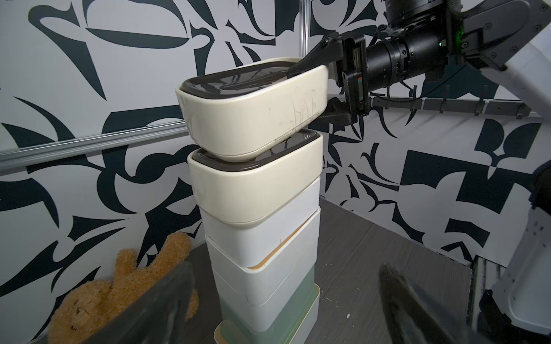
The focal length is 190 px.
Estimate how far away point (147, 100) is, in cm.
52.3
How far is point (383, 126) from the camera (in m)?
0.735
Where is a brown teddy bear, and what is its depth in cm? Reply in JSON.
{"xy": [94, 304], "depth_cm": 42.6}
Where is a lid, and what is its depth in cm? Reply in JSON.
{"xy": [234, 82], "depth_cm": 21.1}
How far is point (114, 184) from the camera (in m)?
0.517
